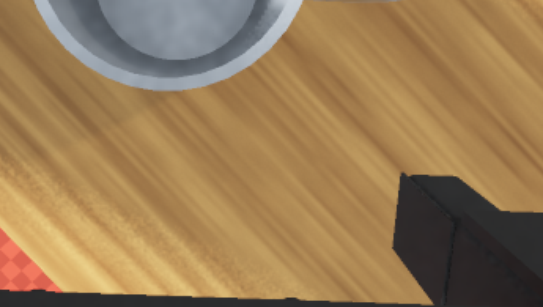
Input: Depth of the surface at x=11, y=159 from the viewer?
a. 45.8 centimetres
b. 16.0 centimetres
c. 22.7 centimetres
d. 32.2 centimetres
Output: c
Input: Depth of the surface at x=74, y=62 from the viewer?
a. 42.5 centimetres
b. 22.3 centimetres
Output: b
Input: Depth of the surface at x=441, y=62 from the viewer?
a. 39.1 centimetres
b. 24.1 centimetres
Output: b
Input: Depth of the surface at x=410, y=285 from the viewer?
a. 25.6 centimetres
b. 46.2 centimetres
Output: a
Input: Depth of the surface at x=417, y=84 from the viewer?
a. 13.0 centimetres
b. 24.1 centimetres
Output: b
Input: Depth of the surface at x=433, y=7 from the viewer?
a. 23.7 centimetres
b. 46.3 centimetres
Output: a
